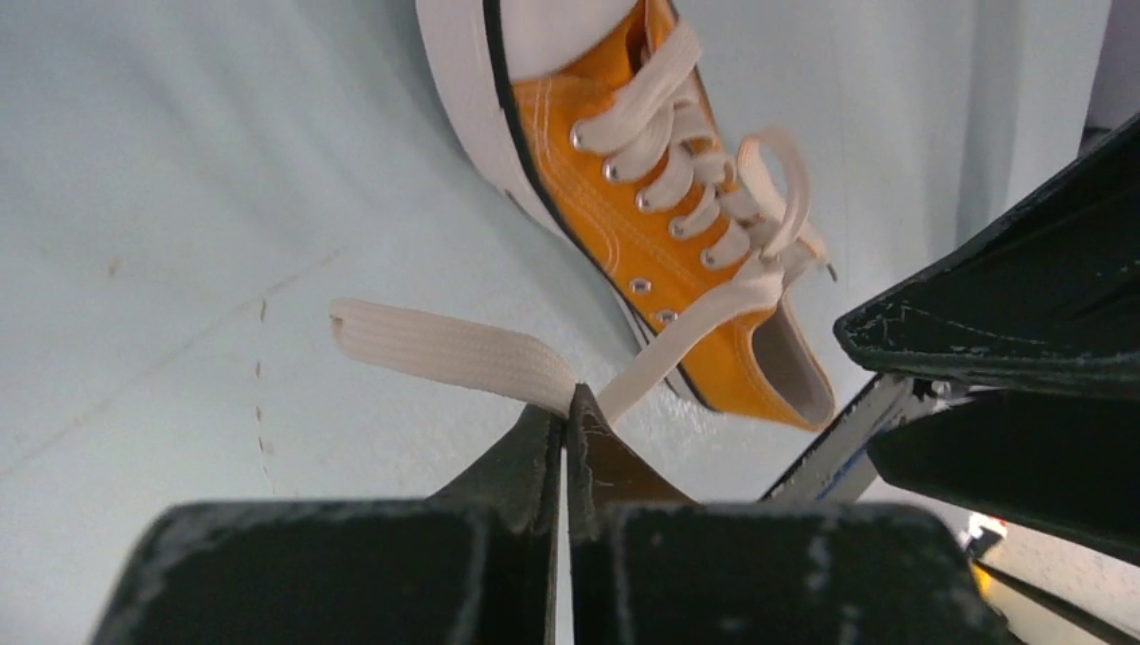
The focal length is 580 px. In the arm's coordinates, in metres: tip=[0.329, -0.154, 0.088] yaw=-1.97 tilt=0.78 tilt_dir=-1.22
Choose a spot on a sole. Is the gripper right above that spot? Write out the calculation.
Sole: at (464, 43)
Where the gripper would land: (433, 304)
Offset right in the image ≈ 0.001 m
Offset up in the image ≈ 0.084 m
Image right, in the arm's axes = (cos(yaw), sin(yaw)) = (cos(-1.97), sin(-1.97)) = (-0.389, -0.921)
Image up, in the arm's axes = (-sin(yaw), cos(yaw)) = (0.921, -0.389)
Move = offset right × image right + offset up × image up = 0.001 × (-0.389, -0.921) + 0.084 × (0.921, -0.389) = (0.077, -0.034) m
Target = tip + move = (0.329, -0.154) + (0.077, -0.034) = (0.406, -0.188) m
Length of the move = √(0.077² + (-0.034)²) = 0.084 m
Lined up (within 0.02 m)? 0.084 ≥ 0.02, so no
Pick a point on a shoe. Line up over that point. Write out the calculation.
Shoe: at (592, 140)
Where the gripper would land: (433, 304)
Offset right in the image ≈ 0.033 m
Offset up in the image ≈ 0.059 m
Image right, in the arm's axes = (cos(yaw), sin(yaw)) = (cos(-1.97), sin(-1.97)) = (-0.389, -0.921)
Image up, in the arm's axes = (-sin(yaw), cos(yaw)) = (0.921, -0.389)
Move = offset right × image right + offset up × image up = 0.033 × (-0.389, -0.921) + 0.059 × (0.921, -0.389) = (0.042, -0.053) m
Target = tip + move = (0.329, -0.154) + (0.042, -0.053) = (0.371, -0.207) m
Length of the move = √(0.042² + (-0.053)²) = 0.068 m
Already lined up (within 0.02 m)? 0.068 ≥ 0.02, so no
